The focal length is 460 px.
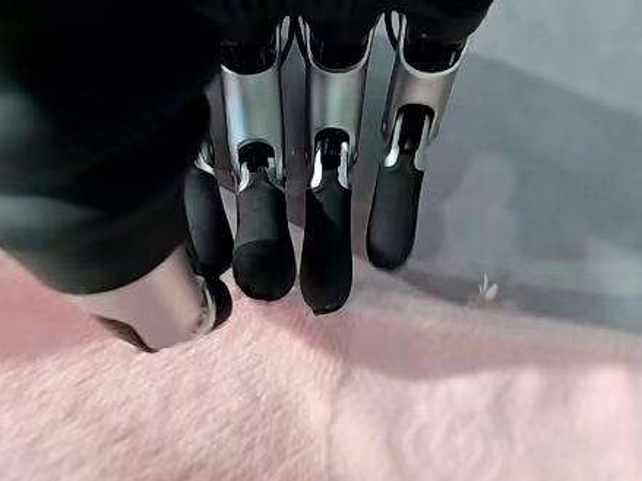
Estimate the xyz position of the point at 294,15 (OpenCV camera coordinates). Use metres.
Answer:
(-0.005, -0.042, 0.088)

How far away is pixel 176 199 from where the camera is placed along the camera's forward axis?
0.07 metres

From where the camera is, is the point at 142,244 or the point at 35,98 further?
the point at 142,244

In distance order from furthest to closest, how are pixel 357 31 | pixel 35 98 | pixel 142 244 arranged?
pixel 357 31 → pixel 142 244 → pixel 35 98

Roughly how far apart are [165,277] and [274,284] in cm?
4.6

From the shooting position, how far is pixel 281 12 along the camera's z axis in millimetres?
87

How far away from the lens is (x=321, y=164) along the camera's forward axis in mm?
135

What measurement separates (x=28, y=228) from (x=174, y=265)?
0.03 meters

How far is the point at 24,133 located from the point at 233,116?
81 mm

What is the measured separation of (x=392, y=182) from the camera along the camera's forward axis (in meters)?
0.14

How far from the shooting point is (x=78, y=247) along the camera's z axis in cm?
6.3

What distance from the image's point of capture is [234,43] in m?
0.10

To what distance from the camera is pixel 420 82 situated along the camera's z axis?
124 millimetres

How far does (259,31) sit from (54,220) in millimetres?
69

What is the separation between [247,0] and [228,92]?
0.04 m

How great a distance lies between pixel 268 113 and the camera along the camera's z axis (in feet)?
0.43

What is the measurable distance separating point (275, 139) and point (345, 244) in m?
0.04

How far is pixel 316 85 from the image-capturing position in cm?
12.9

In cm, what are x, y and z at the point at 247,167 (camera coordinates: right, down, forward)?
(-2.1, -2.1, 13.2)

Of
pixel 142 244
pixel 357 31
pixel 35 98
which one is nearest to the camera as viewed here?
pixel 35 98

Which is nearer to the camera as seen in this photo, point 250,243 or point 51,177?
point 51,177

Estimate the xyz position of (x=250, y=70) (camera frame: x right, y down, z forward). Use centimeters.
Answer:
(-1.8, -4.3, 11.9)

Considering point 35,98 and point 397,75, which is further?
point 397,75
